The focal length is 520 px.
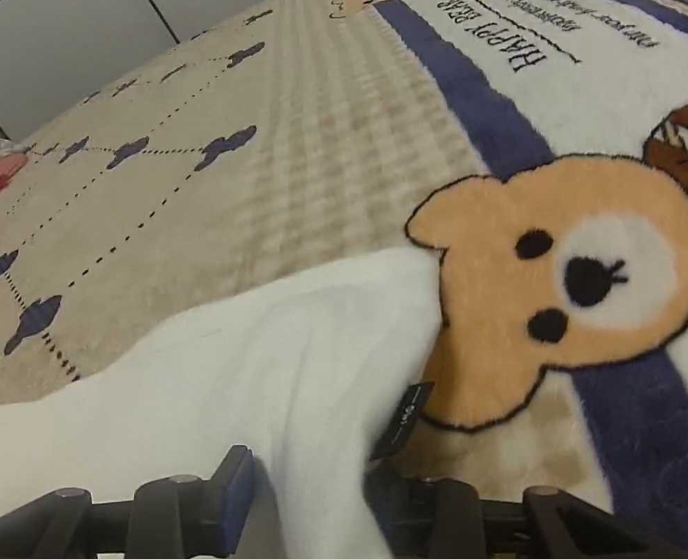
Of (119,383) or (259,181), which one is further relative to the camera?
(259,181)

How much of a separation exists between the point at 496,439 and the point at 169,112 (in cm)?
59.3

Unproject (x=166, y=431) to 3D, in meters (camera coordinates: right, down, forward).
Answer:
(-0.061, 0.052, 0.167)

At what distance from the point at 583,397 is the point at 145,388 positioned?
156 mm

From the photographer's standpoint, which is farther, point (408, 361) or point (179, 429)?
point (179, 429)

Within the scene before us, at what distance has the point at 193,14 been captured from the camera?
141.1 centimetres

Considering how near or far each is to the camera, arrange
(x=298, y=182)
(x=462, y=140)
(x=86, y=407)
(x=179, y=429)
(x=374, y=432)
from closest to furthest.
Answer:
(x=374, y=432), (x=179, y=429), (x=86, y=407), (x=462, y=140), (x=298, y=182)

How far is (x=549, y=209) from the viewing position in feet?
0.66

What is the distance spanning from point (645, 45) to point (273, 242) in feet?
0.89

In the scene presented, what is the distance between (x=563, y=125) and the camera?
0.794ft

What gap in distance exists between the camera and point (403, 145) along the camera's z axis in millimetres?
296

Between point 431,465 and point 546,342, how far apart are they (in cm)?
5.5

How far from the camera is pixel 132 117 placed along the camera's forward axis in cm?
69.4

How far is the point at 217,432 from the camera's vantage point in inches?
6.14

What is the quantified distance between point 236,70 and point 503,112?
1.431 ft

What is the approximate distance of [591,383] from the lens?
0.14 metres

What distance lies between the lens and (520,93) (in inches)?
11.26

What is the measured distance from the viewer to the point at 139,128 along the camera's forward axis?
63.1 centimetres

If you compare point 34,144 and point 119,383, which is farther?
point 34,144

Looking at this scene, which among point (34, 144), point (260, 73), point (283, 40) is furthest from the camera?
point (34, 144)

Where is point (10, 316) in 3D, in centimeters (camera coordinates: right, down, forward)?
(-28.4, 2.6, 38.0)

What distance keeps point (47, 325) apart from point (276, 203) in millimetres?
193

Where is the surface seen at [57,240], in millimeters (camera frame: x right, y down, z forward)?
(-283, -45, 462)
